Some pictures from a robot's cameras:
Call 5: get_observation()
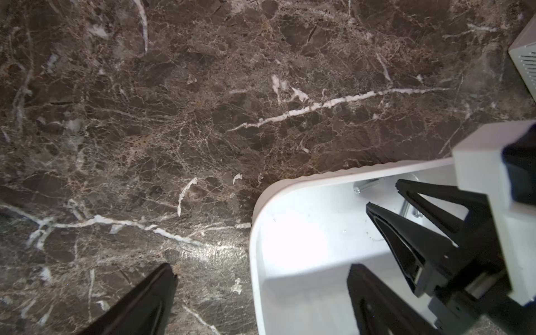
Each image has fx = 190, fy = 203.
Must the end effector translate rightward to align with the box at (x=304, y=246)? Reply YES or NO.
YES
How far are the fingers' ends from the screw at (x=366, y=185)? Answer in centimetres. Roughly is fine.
Straight-line range from the fingertips to the screw at (x=366, y=185): 19 centimetres.
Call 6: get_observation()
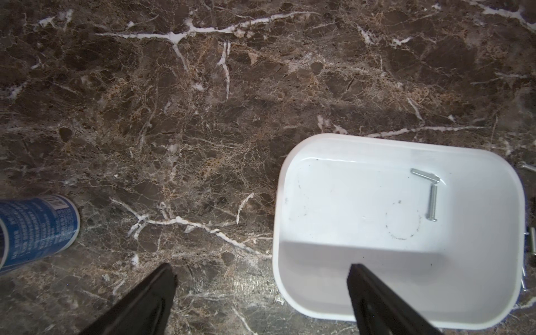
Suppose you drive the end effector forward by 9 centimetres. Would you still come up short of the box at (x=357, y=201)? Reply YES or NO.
YES
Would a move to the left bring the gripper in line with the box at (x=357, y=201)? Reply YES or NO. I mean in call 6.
NO
